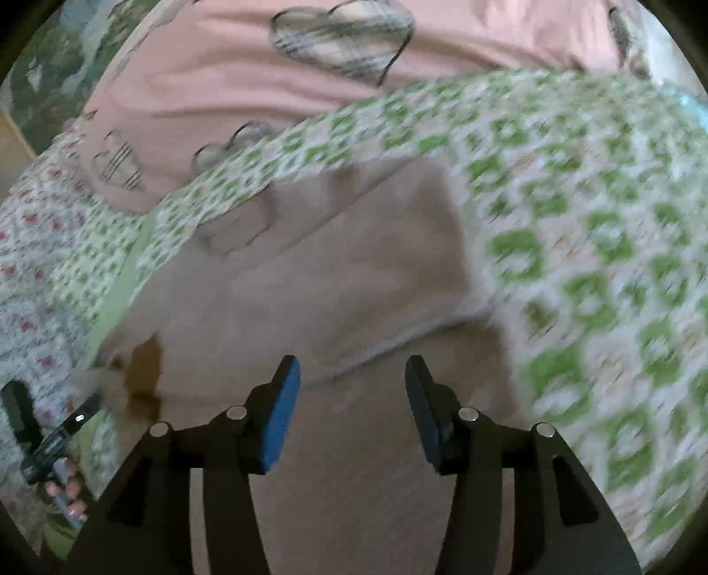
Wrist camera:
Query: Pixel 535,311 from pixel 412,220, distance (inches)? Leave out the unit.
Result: 4.7
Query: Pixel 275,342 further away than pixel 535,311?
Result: yes
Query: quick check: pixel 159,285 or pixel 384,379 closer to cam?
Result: pixel 384,379
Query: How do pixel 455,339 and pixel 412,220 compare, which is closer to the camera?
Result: pixel 455,339
